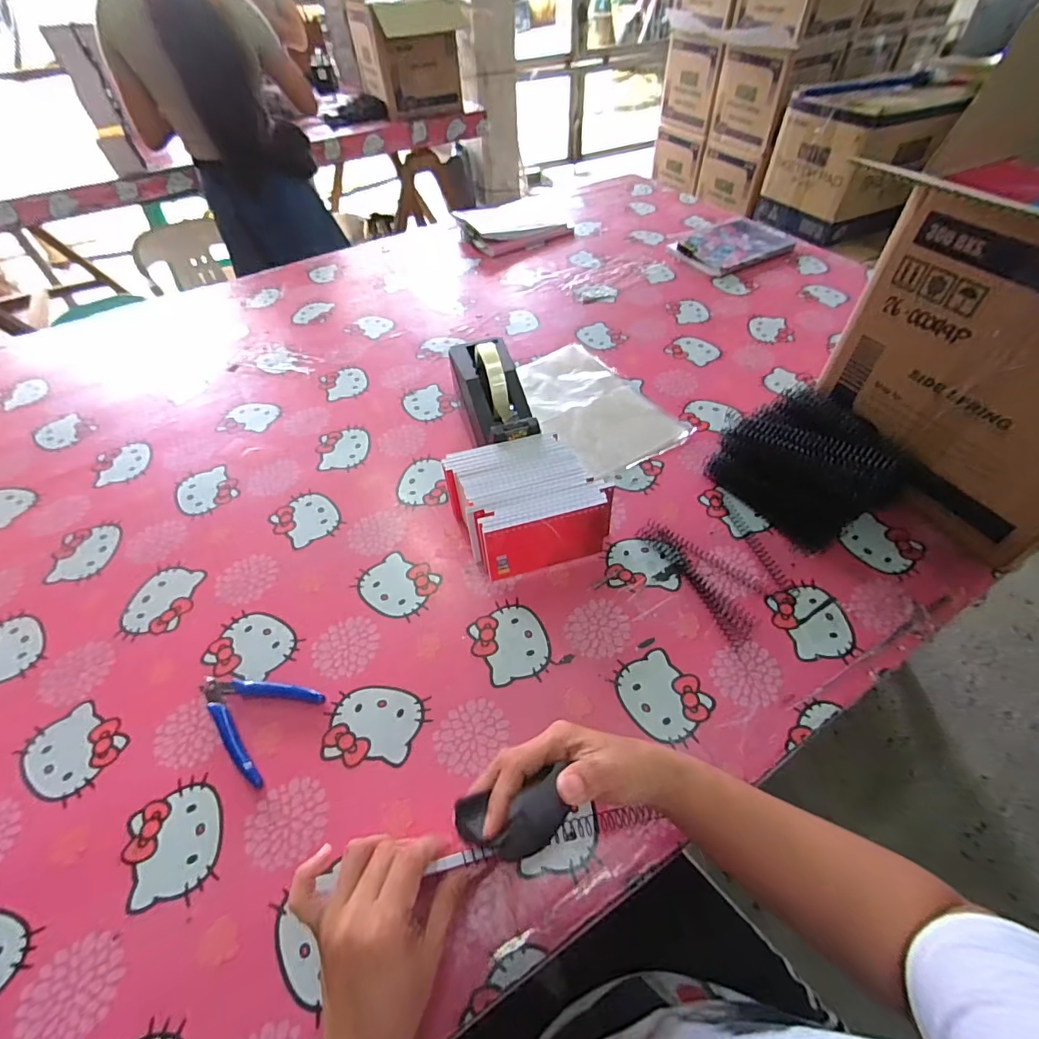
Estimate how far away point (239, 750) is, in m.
0.450
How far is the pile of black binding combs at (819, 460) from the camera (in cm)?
57.7
